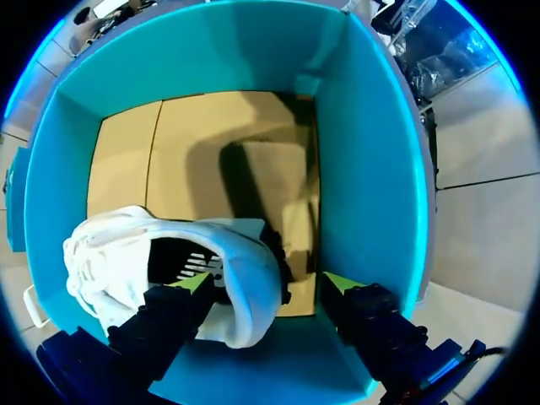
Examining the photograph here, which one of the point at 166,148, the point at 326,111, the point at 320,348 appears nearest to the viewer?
the point at 320,348

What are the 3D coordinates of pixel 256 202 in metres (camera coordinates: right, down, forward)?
(-0.012, -0.005, 0.191)

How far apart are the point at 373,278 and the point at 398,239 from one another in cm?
3.3

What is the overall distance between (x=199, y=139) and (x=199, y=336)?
0.656 ft

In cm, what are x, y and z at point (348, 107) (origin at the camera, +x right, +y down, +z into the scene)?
(6.5, -8.1, 11.9)

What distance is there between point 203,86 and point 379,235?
243mm

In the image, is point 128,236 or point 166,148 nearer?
point 128,236

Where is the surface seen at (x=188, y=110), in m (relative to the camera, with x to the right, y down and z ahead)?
(-0.105, -0.125, 0.193)

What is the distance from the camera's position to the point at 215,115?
0.20m

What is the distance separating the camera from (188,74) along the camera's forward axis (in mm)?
152

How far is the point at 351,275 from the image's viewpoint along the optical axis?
117 millimetres

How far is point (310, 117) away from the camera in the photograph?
200 millimetres

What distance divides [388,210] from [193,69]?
0.23 m

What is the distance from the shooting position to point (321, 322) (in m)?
0.16

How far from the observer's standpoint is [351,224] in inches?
4.89

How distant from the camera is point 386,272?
0.256 ft

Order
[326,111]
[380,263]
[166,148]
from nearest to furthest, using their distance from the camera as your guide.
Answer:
[380,263]
[326,111]
[166,148]

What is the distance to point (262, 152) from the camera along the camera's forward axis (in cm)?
19.5

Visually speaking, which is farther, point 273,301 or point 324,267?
point 324,267

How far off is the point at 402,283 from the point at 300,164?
16.1cm

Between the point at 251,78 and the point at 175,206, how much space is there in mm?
176

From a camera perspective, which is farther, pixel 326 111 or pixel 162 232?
pixel 326 111
